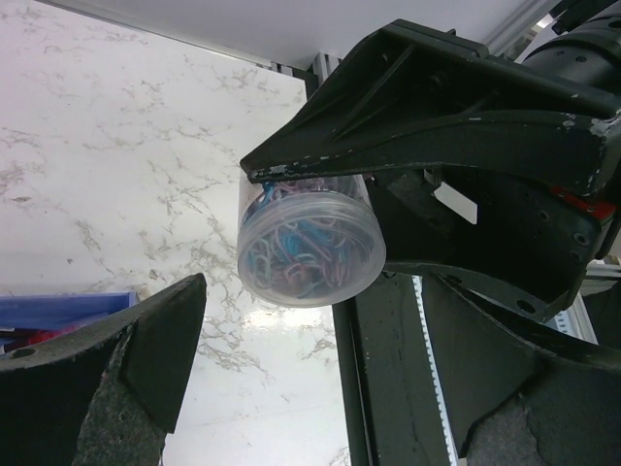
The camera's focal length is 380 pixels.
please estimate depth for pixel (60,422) 6.7 cm
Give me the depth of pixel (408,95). 14.6 cm
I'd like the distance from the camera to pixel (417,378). 53.6 cm
